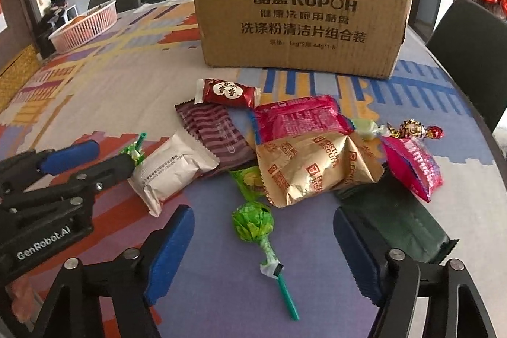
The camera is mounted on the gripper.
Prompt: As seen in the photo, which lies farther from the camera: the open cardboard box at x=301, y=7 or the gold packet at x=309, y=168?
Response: Farther: the open cardboard box

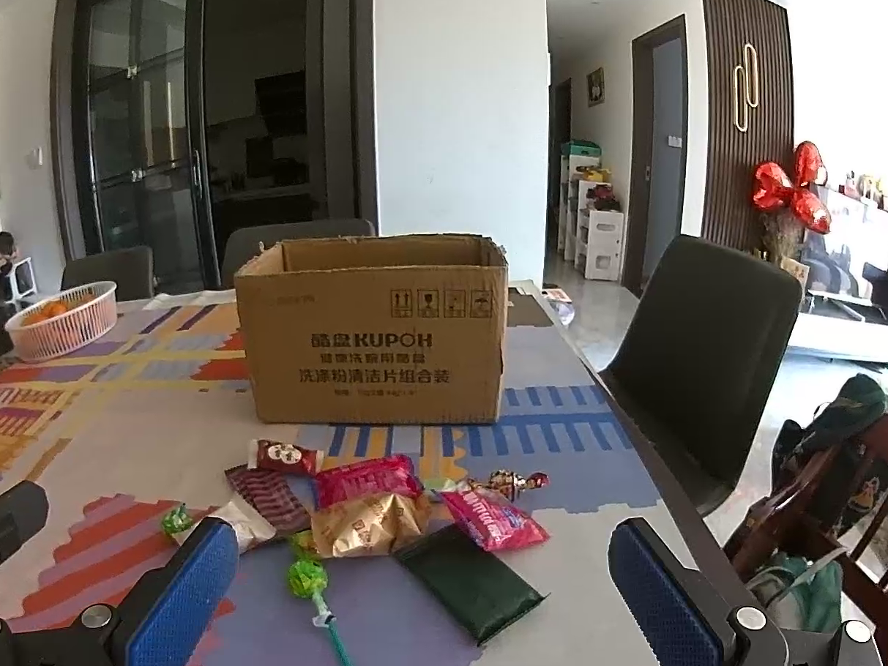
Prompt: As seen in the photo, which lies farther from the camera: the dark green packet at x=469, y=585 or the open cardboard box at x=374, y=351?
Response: Farther: the open cardboard box

